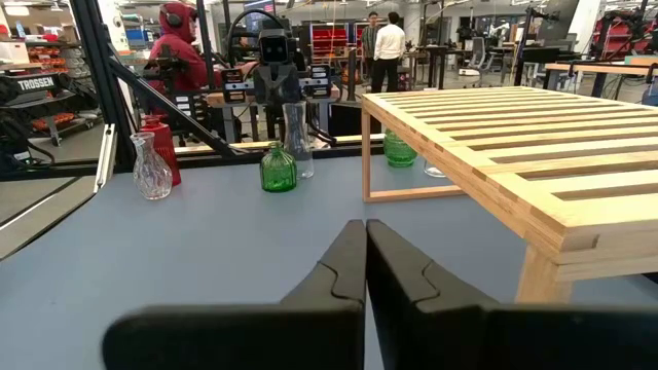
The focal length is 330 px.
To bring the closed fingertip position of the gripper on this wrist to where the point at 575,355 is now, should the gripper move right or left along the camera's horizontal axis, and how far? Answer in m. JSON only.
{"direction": "right", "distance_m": 0.016}

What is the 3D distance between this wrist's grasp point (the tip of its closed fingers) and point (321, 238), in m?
0.327

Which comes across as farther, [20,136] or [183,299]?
[20,136]

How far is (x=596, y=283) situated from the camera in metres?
0.333

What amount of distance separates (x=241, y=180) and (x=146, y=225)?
0.194 m

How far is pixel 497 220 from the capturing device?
0.451 m

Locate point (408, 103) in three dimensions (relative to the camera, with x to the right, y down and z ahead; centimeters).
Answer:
(9.3, -9.1, 38.5)

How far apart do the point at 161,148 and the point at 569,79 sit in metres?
3.693

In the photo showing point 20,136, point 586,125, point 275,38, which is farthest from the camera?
point 20,136

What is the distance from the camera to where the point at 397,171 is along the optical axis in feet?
2.108

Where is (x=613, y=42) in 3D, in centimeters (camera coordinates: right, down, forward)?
(255.9, -125.0, 297.5)

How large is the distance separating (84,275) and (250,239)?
0.625 ft

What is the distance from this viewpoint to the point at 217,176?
666 mm

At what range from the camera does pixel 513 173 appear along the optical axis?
17.9 cm

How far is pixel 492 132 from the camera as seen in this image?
0.834 feet

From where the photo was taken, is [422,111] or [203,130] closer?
[422,111]

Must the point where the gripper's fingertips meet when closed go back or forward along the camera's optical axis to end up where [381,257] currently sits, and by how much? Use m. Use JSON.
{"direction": "back", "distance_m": 0.029}

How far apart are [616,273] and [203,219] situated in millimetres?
472

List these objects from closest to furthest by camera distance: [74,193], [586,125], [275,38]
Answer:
[586,125]
[275,38]
[74,193]

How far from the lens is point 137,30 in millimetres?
3504

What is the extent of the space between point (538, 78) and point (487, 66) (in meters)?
0.656

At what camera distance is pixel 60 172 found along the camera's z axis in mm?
732

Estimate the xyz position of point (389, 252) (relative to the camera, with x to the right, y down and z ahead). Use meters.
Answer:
(0.015, 0.017, 0.082)

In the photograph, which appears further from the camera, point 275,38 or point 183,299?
point 275,38

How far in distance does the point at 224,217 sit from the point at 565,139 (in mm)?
427

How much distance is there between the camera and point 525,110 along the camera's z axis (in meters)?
0.320

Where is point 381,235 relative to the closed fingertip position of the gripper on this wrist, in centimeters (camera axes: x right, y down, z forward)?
(0.4, -0.4, -1.8)
